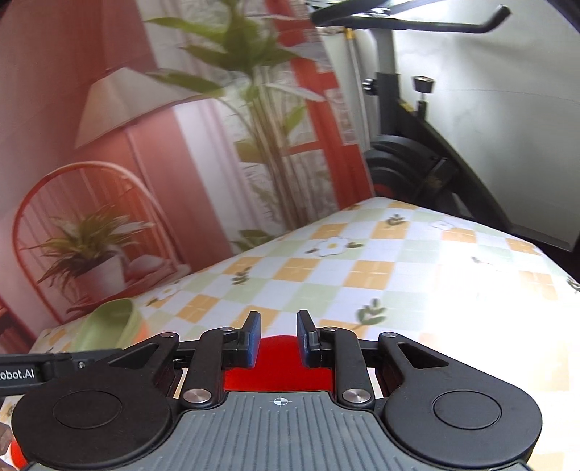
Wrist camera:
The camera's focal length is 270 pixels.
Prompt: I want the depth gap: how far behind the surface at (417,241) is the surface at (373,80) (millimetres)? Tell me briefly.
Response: The difference in camera distance, the surface at (373,80) minus the surface at (417,241), is 237 millimetres.

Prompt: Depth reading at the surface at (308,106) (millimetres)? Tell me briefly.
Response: From where the picture was taken, the surface at (308,106) is about 566 millimetres away.

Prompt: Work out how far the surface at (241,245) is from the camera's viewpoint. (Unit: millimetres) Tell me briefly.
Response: From where the picture was taken, the surface at (241,245) is about 650 millimetres away.

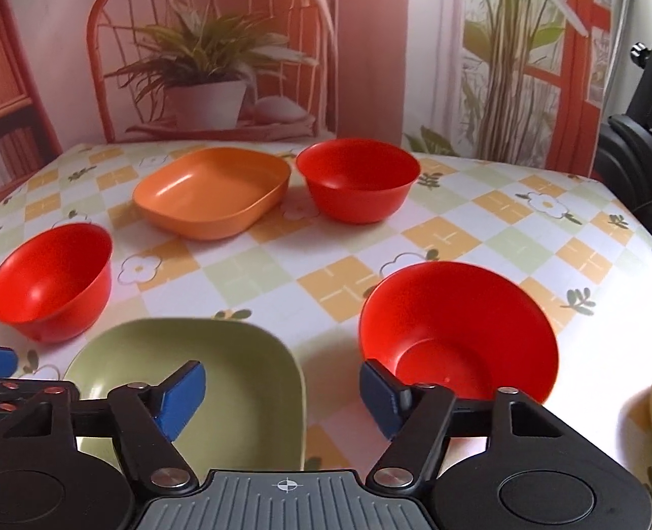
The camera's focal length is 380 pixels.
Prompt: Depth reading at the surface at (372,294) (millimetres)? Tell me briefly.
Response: From where the picture was taken, the surface at (372,294) is about 217 millimetres away.

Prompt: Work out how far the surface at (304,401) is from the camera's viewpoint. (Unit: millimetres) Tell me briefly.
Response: From where the picture was taken, the surface at (304,401) is about 185 millimetres away.

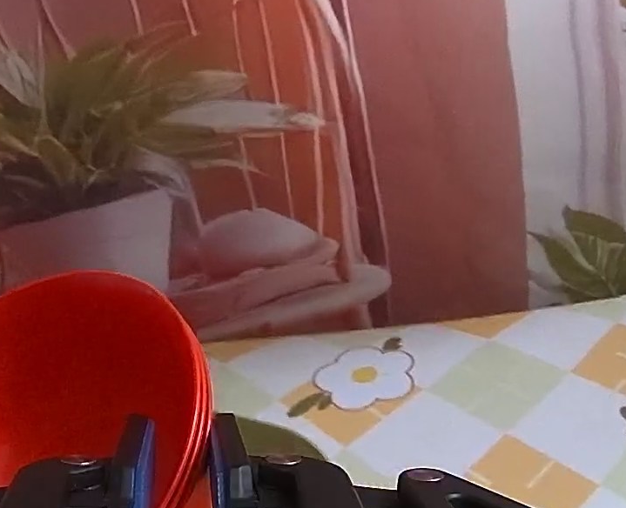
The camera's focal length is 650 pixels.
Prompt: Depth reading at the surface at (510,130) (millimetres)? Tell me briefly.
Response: From where the picture was taken, the surface at (510,130) is about 454 millimetres away.

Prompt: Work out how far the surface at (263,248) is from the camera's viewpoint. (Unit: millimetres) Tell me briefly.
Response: From where the picture was taken, the surface at (263,248) is about 494 millimetres away.

